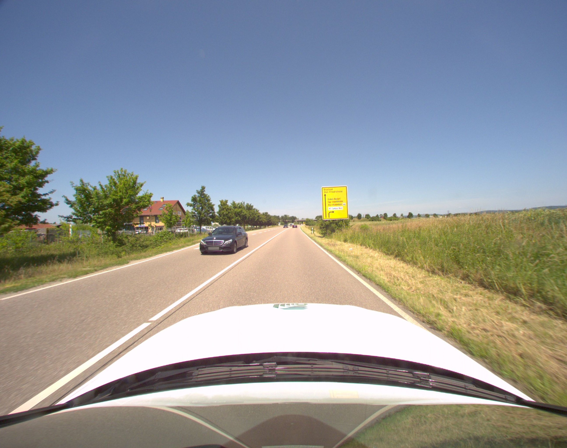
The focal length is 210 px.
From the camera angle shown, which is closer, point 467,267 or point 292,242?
point 467,267

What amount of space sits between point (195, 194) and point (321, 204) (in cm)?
2124

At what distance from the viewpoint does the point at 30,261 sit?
14391 millimetres

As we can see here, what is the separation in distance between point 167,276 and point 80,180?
13503 mm

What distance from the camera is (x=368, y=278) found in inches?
229

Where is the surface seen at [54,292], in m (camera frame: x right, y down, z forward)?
(-5.37, 1.58, 4.90)

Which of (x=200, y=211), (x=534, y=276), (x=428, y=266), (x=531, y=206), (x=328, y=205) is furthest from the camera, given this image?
(x=200, y=211)

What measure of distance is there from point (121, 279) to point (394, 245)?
9.82 meters

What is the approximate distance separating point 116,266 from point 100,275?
176 centimetres

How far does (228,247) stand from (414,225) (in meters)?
11.0

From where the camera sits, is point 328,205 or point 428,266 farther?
point 328,205

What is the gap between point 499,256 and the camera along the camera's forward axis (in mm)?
4796

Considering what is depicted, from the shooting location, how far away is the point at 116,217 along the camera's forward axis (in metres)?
15.6

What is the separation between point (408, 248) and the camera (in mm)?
8153

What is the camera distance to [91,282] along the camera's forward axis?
571 cm

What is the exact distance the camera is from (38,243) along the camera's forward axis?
17.8m

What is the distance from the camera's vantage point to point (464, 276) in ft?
17.6

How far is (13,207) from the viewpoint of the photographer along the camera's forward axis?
344 inches

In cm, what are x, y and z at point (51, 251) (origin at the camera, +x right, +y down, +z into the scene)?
(-2069, 248, 1859)

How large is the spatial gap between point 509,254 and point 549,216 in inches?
240

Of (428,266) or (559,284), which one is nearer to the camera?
(559,284)

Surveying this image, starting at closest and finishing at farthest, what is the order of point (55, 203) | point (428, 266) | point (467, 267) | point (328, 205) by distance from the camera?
point (467, 267) < point (428, 266) < point (55, 203) < point (328, 205)

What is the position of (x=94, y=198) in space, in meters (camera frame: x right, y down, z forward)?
(-13.57, -1.70, 14.91)
